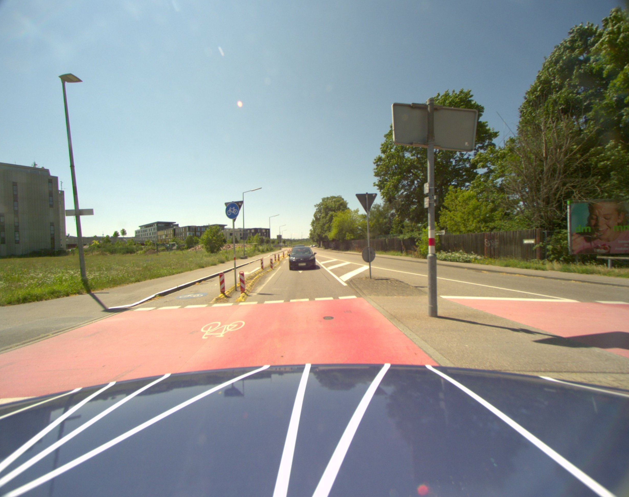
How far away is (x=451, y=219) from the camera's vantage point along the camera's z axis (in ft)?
64.2

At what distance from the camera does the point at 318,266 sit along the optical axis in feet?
57.1

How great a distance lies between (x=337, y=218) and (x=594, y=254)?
3617 centimetres

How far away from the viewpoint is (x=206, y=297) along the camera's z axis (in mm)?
8018

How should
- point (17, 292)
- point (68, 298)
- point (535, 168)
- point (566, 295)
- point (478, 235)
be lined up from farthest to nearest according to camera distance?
1. point (478, 235)
2. point (535, 168)
3. point (17, 292)
4. point (68, 298)
5. point (566, 295)

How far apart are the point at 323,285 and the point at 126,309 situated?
20.8 feet

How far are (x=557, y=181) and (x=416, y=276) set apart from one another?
29.7 feet

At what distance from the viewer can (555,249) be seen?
1227 centimetres

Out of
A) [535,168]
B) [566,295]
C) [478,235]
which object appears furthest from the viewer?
[478,235]

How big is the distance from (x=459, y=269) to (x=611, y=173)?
26.5 ft

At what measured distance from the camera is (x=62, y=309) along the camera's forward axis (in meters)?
6.72

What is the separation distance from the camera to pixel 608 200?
11944 millimetres

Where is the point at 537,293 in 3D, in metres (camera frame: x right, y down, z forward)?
(6.76, 1.37, 7.29)

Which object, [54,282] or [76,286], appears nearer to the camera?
[76,286]

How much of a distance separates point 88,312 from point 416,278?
458 inches

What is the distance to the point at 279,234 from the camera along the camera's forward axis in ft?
255

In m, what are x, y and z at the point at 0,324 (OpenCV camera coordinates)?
(-7.63, 1.85, 5.50)

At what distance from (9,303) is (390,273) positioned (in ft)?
46.7

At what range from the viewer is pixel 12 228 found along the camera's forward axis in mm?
60623

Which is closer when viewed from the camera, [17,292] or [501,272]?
[17,292]

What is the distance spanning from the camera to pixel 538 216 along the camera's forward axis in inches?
534

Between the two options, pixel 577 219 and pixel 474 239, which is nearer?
pixel 577 219

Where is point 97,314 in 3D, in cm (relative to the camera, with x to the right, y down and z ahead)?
(-593, 181, 627)
